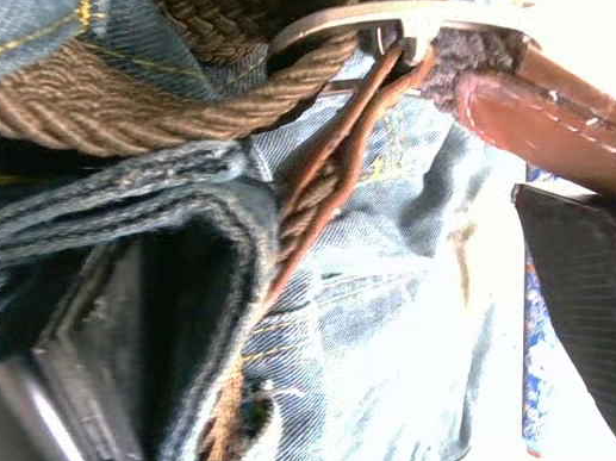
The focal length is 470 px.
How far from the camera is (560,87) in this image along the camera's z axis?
85 mm

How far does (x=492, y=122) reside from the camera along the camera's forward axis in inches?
3.80

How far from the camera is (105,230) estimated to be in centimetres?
6.2

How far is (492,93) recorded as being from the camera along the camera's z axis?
92 millimetres

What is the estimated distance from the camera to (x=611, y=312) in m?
0.081

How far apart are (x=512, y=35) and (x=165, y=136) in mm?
63

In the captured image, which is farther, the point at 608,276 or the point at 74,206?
the point at 608,276

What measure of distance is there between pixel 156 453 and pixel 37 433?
0.016 m

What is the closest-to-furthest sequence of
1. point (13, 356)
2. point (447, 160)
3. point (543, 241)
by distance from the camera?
point (13, 356)
point (543, 241)
point (447, 160)

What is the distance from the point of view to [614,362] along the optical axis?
0.080 m

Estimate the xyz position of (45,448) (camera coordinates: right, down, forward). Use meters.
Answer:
(-0.035, 0.029, 0.061)

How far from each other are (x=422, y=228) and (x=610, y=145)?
15.7 cm

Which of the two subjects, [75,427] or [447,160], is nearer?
[75,427]

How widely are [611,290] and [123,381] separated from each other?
3.17 inches

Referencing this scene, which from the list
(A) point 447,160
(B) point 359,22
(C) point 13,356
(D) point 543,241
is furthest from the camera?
(A) point 447,160

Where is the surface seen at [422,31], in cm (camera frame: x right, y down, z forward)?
(2.0, -3.5, 8.1)

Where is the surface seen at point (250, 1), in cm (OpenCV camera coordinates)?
(-1.2, -4.9, 9.9)

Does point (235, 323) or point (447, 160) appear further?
point (447, 160)

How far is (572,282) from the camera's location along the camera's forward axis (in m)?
0.091

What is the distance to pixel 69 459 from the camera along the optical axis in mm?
63

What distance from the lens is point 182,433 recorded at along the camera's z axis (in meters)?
0.066

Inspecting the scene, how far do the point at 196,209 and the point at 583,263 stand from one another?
72mm

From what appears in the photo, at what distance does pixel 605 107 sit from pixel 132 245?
8.4 cm
